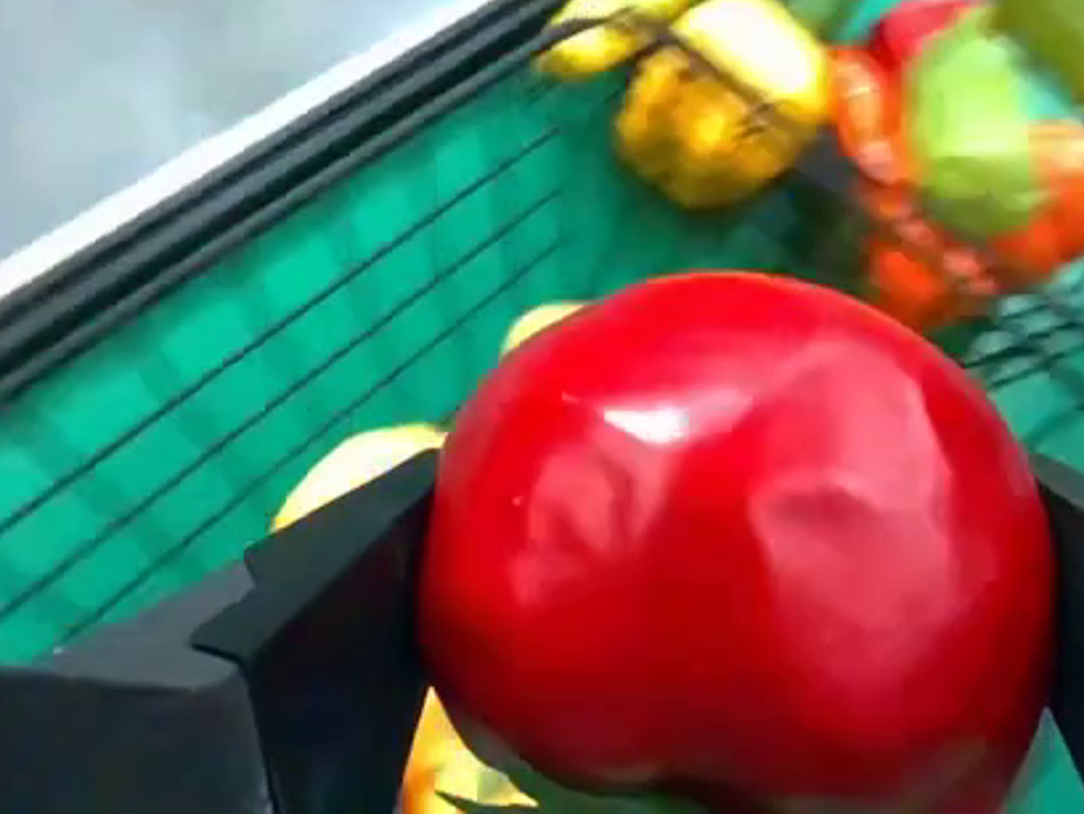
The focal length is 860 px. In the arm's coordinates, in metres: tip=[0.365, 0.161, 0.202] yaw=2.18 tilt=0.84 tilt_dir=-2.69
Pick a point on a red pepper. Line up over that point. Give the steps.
Red pepper: pixel (738, 613)
Spot straight below the gripper: (731, 494)
Gap right in the picture ≈ -0.008 m
Gap up in the picture ≈ -0.021 m
Picture right, in the arm's axes = (cos(yaw), sin(yaw)) = (cos(2.18), sin(2.18)) = (-0.572, 0.820)
Picture up, in the arm's axes = (-sin(yaw), cos(yaw)) = (-0.820, -0.572)
Move = gap right × picture right + gap up × picture up = -0.008 × (-0.572, 0.820) + (-0.021) × (-0.820, -0.572) = (0.022, 0.005) m
Goal = tip + move = (0.365, 0.161) + (0.022, 0.005) = (0.387, 0.166) m
Length of the move = √(0.022² + 0.005²) = 0.023 m
Lined up before moving (within 0.02 m)? 0.023 ≥ 0.02, so no
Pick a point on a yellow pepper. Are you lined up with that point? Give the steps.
Yellow pepper: pixel (708, 149)
Spot straight below the gripper: (731, 494)
Gap right in the picture ≈ 0.040 m, ignoring height (the point only appears left of the landing spot because of the viewpoint)
Gap up in the picture ≈ 0.193 m
Picture right, in the arm's axes = (cos(yaw), sin(yaw)) = (cos(2.18), sin(2.18)) = (-0.572, 0.820)
Picture up, in the arm's axes = (-sin(yaw), cos(yaw)) = (-0.820, -0.572)
Move = gap right × picture right + gap up × picture up = 0.040 × (-0.572, 0.820) + 0.193 × (-0.820, -0.572) = (-0.181, -0.078) m
Goal = tip + move = (0.365, 0.161) + (-0.181, -0.078) = (0.184, 0.083) m
Length of the move = √((-0.181)² + (-0.078)²) = 0.197 m
Lined up (within 0.02 m)? 0.197 ≥ 0.02, so no
